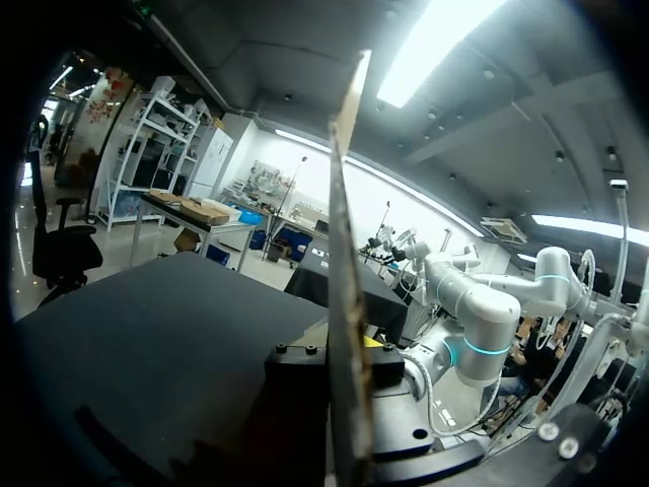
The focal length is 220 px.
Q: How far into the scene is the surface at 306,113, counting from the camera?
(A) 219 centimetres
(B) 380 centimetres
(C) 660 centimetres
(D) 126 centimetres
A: (B) 380 centimetres
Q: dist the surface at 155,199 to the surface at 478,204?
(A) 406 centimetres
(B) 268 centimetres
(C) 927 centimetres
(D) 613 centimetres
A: (D) 613 centimetres
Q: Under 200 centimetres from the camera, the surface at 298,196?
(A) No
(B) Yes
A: (A) No
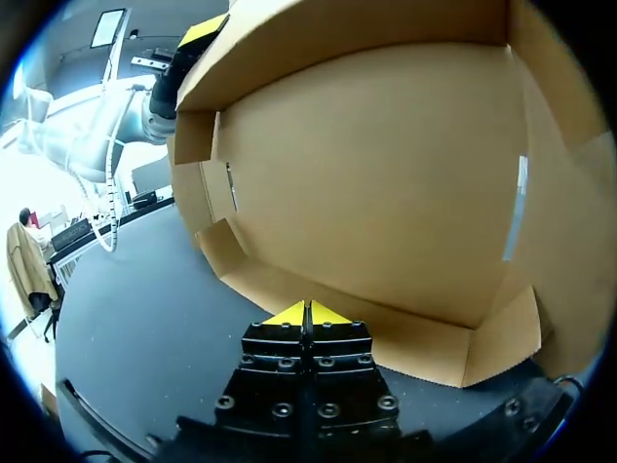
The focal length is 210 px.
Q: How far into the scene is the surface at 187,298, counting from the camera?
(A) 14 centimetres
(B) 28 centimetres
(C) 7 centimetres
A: (A) 14 centimetres
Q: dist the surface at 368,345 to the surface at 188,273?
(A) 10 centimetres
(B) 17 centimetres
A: (B) 17 centimetres
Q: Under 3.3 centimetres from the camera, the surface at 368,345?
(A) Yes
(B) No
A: (B) No
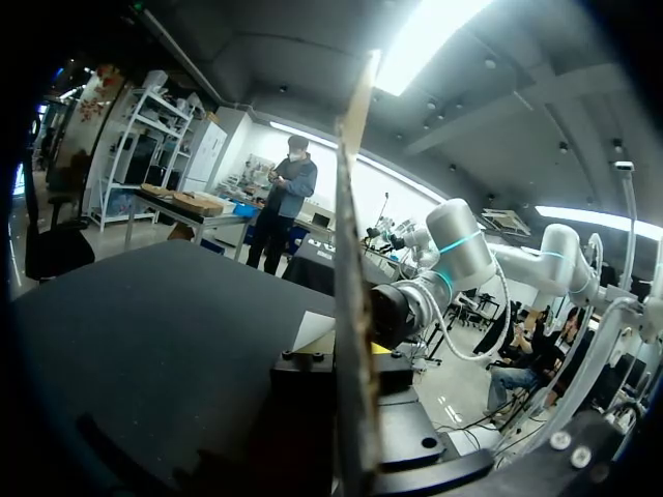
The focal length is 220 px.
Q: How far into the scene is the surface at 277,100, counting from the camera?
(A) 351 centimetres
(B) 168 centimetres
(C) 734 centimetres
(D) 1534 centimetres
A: (A) 351 centimetres
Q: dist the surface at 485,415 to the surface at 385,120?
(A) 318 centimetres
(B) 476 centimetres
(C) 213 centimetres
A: (B) 476 centimetres
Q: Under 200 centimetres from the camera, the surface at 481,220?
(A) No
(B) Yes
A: (A) No
